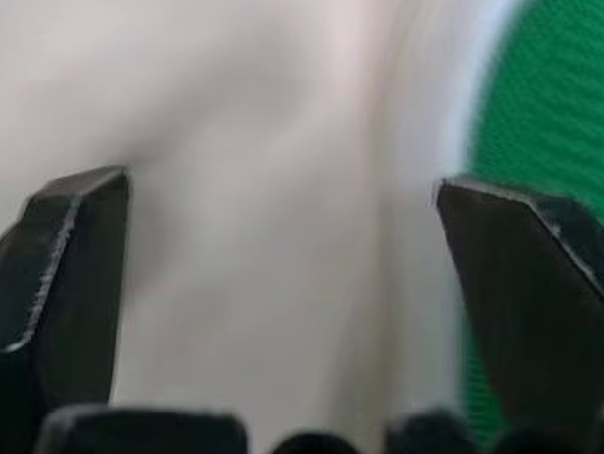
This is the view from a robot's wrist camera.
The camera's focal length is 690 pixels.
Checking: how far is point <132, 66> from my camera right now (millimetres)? 110 millimetres
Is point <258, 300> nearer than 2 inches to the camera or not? No
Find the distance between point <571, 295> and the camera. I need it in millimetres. 75 millimetres
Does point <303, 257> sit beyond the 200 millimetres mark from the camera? No
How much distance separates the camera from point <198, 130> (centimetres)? 11.6 centimetres
